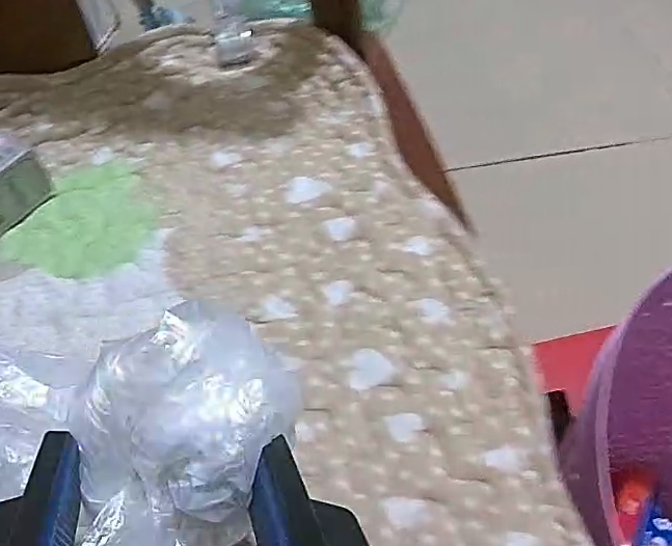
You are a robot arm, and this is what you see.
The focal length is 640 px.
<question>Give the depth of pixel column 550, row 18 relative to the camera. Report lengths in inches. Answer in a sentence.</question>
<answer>In this image, the depth of pixel column 550, row 18 is roughly 44.6 inches.</answer>
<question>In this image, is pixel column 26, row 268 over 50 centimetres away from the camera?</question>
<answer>no</answer>
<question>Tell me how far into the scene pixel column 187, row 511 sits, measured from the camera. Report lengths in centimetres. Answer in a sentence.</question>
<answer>The estimated depth of pixel column 187, row 511 from the camera is 11.7 centimetres.</answer>
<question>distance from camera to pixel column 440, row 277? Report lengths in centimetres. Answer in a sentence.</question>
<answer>From the lens, pixel column 440, row 277 is about 25.6 centimetres away.</answer>
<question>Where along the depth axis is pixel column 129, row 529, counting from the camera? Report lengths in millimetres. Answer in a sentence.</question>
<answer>In this image, the depth of pixel column 129, row 529 is roughly 110 millimetres.</answer>
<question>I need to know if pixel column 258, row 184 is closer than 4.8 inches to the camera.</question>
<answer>no</answer>
